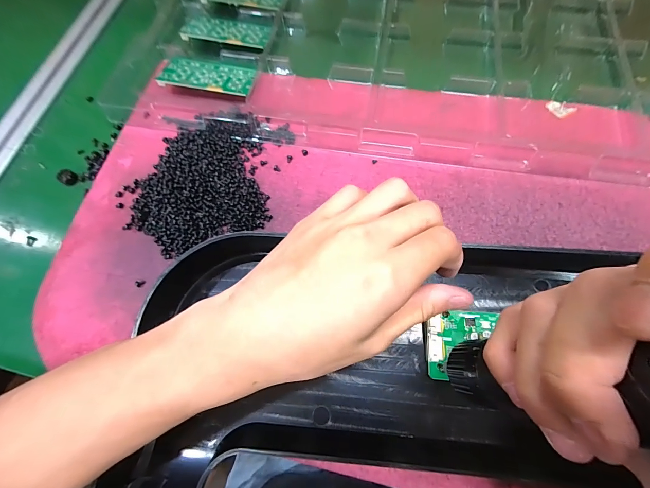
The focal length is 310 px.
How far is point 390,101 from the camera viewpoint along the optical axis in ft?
1.022

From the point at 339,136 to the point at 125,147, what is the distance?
207 mm

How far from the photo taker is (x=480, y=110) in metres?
0.303

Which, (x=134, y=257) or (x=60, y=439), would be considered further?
(x=134, y=257)

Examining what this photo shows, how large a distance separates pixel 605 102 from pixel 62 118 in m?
0.534

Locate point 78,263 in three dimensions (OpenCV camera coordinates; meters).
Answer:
(-0.205, 0.017, 0.261)

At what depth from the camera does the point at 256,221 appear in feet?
0.881

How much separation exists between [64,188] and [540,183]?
0.437 metres

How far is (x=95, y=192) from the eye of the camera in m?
0.286

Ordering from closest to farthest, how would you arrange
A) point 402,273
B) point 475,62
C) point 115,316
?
point 402,273 < point 115,316 < point 475,62

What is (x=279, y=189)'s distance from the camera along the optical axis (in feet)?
0.928

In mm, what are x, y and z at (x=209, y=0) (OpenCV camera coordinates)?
(-133, -281, 361)

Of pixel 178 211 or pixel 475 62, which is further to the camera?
pixel 475 62

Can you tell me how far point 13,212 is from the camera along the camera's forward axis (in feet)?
0.948

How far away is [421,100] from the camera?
1.027ft

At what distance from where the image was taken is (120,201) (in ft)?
0.921

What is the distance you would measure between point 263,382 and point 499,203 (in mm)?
239

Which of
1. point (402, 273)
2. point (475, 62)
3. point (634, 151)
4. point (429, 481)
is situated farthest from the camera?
point (475, 62)

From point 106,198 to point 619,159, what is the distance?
18.03 inches

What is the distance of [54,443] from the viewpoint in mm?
146

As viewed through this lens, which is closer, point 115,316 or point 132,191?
point 115,316

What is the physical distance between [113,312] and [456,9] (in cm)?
47.5

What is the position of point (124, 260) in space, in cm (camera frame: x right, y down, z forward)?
(-16.6, 1.3, 25.9)
